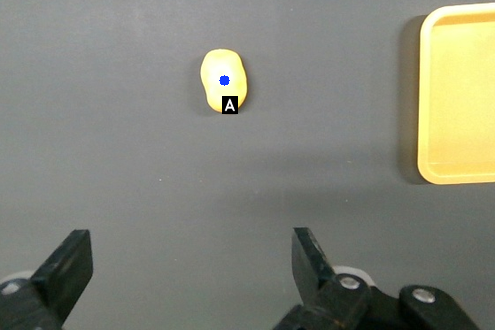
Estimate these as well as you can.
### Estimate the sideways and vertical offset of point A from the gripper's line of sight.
For the TCP to aim directly at point A, the required in-plane correction is 2.4 centimetres to the right and 9.1 centimetres up.

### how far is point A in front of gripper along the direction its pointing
The axial distance from the jaws to point A is 32.8 centimetres.

